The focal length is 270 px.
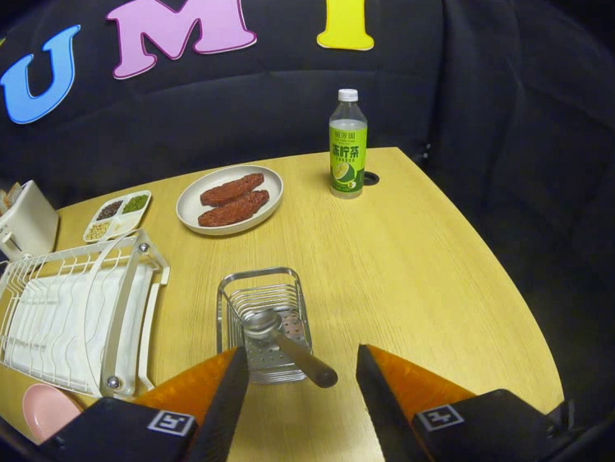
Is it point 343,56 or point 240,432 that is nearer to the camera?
point 240,432

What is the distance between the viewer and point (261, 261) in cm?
37.2

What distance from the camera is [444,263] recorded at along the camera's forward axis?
344 mm

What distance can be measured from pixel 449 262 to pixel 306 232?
0.727ft

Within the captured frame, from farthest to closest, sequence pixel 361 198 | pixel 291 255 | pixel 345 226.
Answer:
pixel 361 198
pixel 345 226
pixel 291 255

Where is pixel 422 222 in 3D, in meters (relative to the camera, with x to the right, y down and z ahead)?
(0.190, -0.018, 0.416)

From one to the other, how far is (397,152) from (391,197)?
0.745ft

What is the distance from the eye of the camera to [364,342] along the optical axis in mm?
266

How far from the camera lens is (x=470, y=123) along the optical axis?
666mm

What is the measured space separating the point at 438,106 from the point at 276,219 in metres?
0.748

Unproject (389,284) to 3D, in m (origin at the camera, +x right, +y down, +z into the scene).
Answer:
(0.105, 0.078, 0.326)

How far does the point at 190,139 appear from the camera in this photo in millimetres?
608

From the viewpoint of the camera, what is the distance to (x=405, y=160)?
59.0 cm

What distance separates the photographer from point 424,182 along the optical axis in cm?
51.3

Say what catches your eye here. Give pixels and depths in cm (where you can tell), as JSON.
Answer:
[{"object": "clear bottle", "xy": [348, 145]}, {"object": "pale round dish", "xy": [229, 199], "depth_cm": 47.5}, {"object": "white toaster", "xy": [24, 222]}, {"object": "white divided tray", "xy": [117, 215], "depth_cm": 46.7}]

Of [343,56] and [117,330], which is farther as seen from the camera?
[343,56]

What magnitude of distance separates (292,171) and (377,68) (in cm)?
43.4

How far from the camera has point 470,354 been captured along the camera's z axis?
23.2 centimetres
